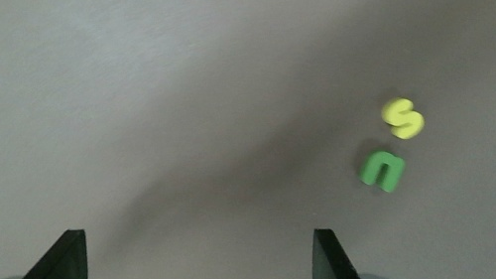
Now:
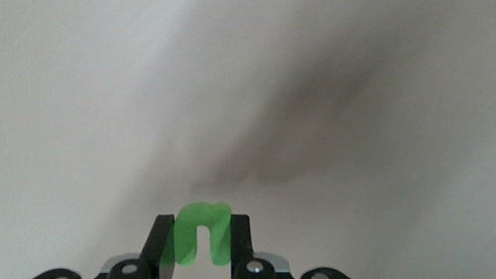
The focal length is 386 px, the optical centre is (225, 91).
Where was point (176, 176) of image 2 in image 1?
out of view
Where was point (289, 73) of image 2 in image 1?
[76, 173]
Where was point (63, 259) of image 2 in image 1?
out of view
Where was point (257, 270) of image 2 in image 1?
on the gripper
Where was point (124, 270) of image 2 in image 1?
on the gripper
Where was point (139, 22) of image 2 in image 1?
out of view
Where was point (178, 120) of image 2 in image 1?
out of view
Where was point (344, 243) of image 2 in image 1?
out of view
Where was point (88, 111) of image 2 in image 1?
out of view
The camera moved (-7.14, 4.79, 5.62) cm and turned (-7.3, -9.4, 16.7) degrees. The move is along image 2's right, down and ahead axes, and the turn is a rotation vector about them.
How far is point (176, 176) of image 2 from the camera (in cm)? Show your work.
Same point in image 1: out of view, so can't triangulate
Estimated depth ≈ 21.3 cm
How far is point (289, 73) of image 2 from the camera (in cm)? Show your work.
Same point in image 1: (76, 173)
Lens distortion: small
Without the rotation = (76, 173) rotated by (7.3, 9.4, -16.7) degrees = (167, 149)
Shift in x = 167 - 289 = -122 px
Pixels from centre = 167 - 225 = -58 px
Depth = (focal length · move right - pixels from centre · move ahead) / shift = (386 · (-7.14) - (-58) · 5.62) / (-122) = (-2756.04 - (-325.96)) / (-122) = -2430.08 / (-122) = 19.9 cm
